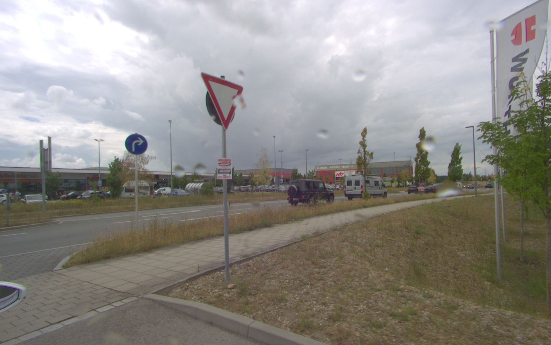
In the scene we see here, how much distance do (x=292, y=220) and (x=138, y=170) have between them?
21.8 meters

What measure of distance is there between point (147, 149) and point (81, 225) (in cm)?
626

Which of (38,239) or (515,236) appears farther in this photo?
(515,236)

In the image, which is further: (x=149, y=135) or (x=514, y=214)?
(x=514, y=214)

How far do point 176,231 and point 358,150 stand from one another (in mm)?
15952

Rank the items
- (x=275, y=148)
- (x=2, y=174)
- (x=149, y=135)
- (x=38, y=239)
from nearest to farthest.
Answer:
(x=149, y=135) → (x=38, y=239) → (x=275, y=148) → (x=2, y=174)

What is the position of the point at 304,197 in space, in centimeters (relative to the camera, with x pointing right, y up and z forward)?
(204, -133, 2037)

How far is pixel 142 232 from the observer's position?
8.82 metres

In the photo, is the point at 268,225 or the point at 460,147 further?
the point at 460,147

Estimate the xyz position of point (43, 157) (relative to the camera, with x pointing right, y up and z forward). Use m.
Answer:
(-15.27, 1.26, 18.51)

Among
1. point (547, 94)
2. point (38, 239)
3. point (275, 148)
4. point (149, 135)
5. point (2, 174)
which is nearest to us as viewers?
point (547, 94)

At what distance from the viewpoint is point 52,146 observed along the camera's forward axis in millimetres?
17530

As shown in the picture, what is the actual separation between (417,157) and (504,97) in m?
23.6

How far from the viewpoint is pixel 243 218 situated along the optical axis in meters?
11.5

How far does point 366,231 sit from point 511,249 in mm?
9547

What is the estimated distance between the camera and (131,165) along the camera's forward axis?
92.2 feet

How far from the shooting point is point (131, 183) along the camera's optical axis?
28.0 metres

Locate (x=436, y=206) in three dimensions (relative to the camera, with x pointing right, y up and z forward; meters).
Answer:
(9.94, -1.69, 17.42)

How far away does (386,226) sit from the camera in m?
9.17

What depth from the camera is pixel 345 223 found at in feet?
33.8

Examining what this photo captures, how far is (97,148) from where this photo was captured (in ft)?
25.9

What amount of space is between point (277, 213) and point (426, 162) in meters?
24.0

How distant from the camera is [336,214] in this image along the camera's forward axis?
1409cm
